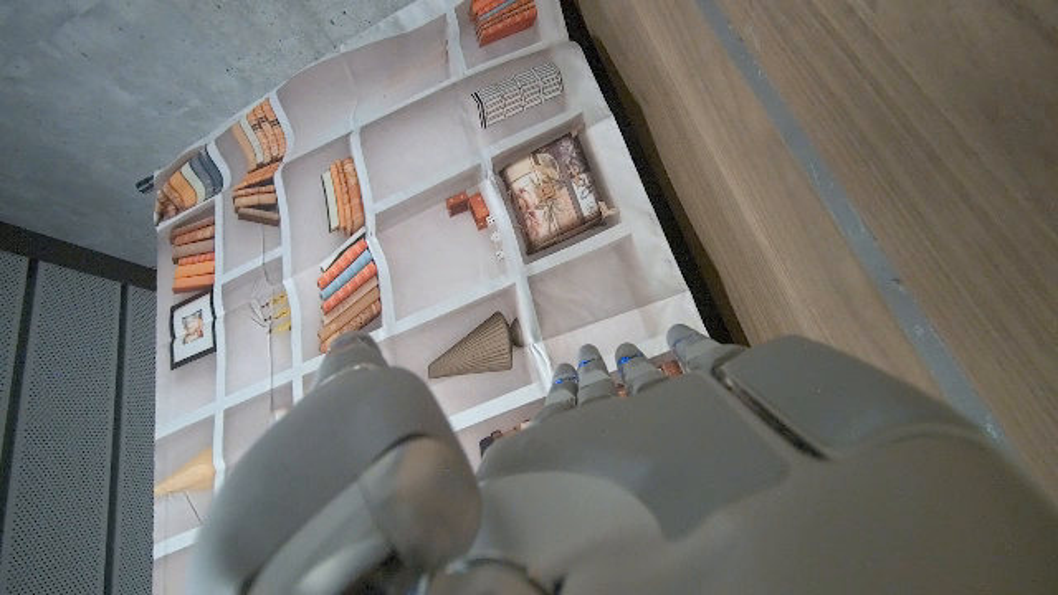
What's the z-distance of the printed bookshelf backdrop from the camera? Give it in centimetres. 55.1
